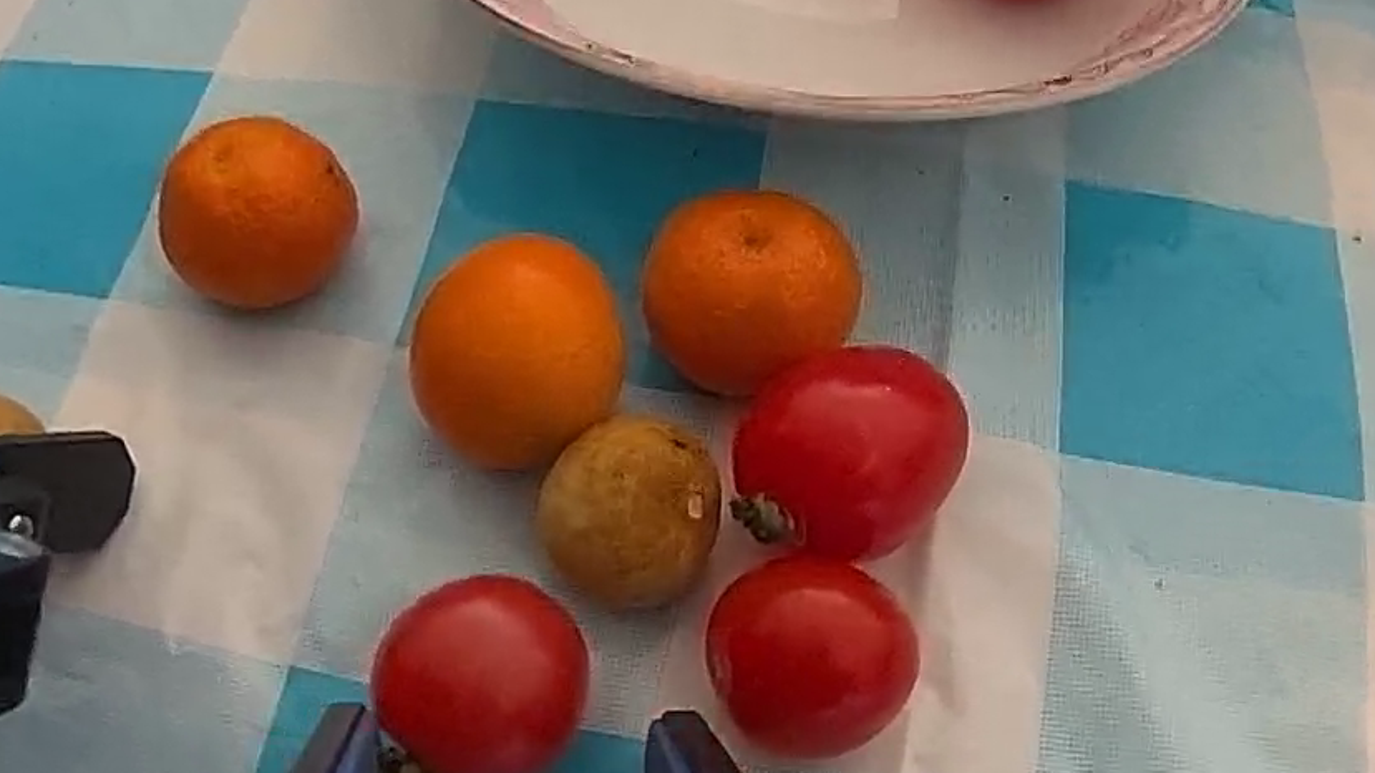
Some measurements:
Not the length, the width: how wide is the glossy red cherry tomato, in centimeters? Number only.
3
Let me know the depth of the glossy red cherry tomato. Give it in centimeters. Number only.
16
